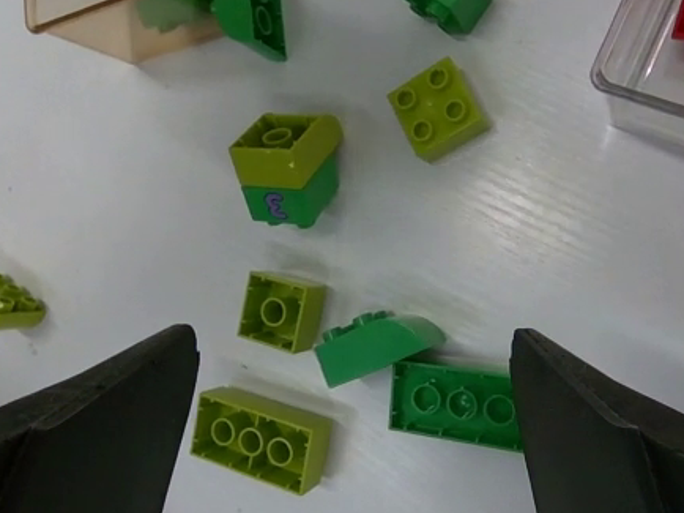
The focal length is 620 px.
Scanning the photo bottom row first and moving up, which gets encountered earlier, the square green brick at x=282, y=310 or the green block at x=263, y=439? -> The green block.
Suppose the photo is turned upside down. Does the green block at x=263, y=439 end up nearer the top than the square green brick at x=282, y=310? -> Yes.
